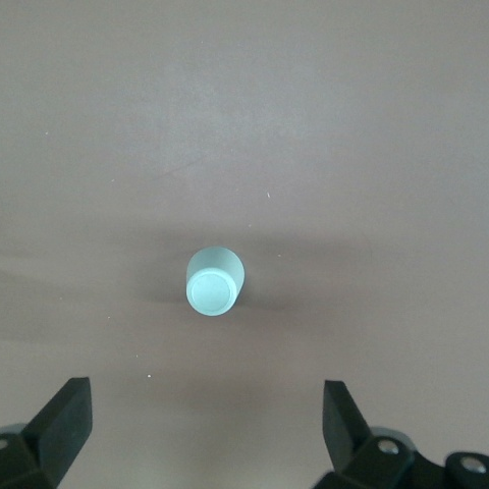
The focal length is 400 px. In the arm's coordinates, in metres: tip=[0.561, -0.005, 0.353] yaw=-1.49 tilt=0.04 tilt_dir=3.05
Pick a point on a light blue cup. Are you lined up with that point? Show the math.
Light blue cup: pixel (216, 270)
Where the gripper would land: (228, 251)
Error right in the image ≈ -0.013 m
Error up in the image ≈ -0.010 m
Image right, in the arm's axes = (cos(yaw), sin(yaw)) = (cos(-1.49), sin(-1.49)) = (0.081, -0.997)
Image up, in the arm's axes = (-sin(yaw), cos(yaw)) = (0.997, 0.081)
Move = error right × image right + error up × image up = -0.013 × (0.081, -0.997) + (-0.010) × (0.997, 0.081) = (-0.011, 0.012) m
New position = tip + move = (0.561, -0.005) + (-0.011, 0.012) = (0.550, 0.007) m
Length of the move = √((-0.011)² + 0.012²) = 0.016 m
Lined up (within 0.02 m)? 0.016 < 0.02, so yes
